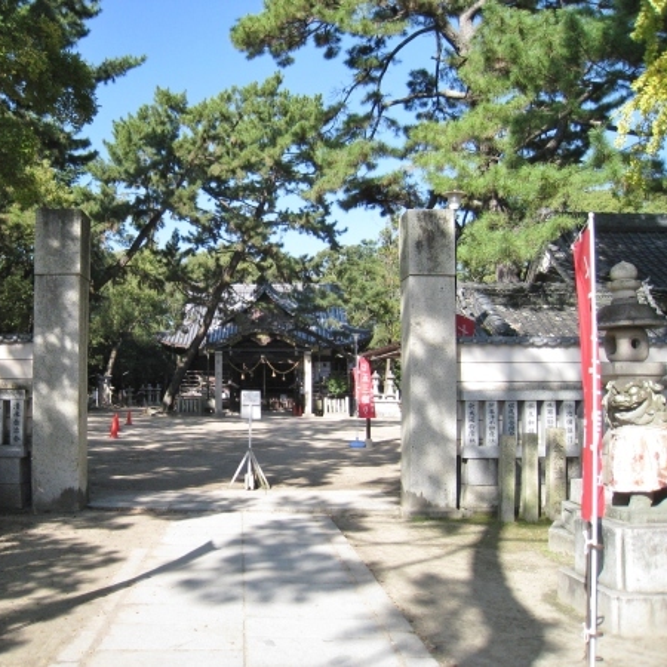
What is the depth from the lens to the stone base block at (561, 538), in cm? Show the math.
Edge pixels: (562, 527), (562, 555)
Real span across the view ≈ 25.5 cm
Span in pixels = 555 − 527 = 28 px
Focal length ≈ 700 px
Distance = focal length × real span ÷ span in pixels = 700 × 25.5 ÷ 28 = 637.5 cm
